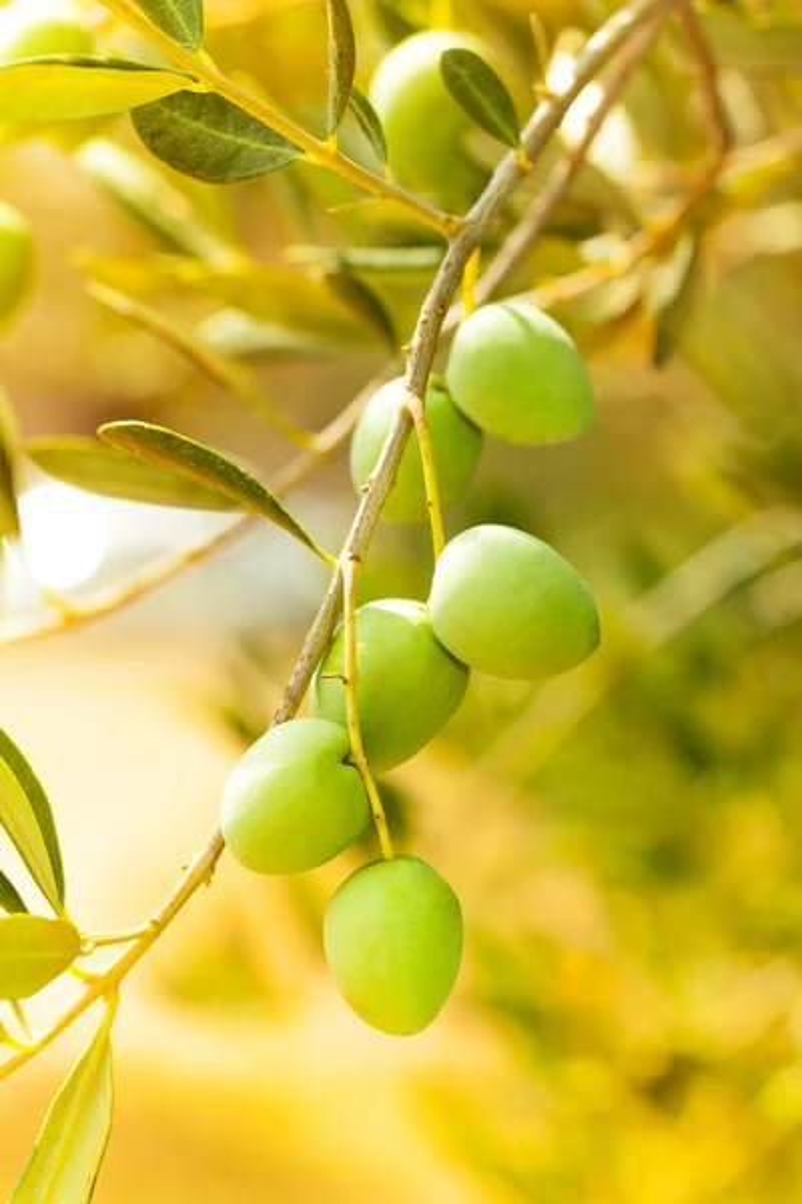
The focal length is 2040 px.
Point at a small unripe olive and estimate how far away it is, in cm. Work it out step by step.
Position in the image: (395, 944)
Opposite edges: (395, 857), (397, 1036)
Apparent size = √((397 − 395)² + (1036 − 857)²) = 179 px
True size ≈ 2.2 cm
Depth = focal length × true size / apparent size = 2040 × 2.2 / 179 = 25.1 cm
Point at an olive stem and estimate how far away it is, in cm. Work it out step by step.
Position in the image: (353, 705)
Opposite edges: (345, 556), (385, 857)
Apparent size = √((385 − 345)² + (857 − 556)²) = 304 px
True size ≈ 3.6 cm
Depth = focal length × true size / apparent size = 2040 × 3.6 / 304 = 24.2 cm
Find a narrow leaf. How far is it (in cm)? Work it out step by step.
Position in the image: (203, 470)
Opposite edges: (111, 422), (325, 556)
Apparent size = √((325 − 111)² + (556 − 422)²) = 252 px
True size ≈ 3.3 cm
Depth = focal length × true size / apparent size = 2040 × 3.3 / 252 = 26.7 cm
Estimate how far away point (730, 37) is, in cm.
37.6
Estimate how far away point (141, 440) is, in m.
0.259
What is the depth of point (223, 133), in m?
0.273
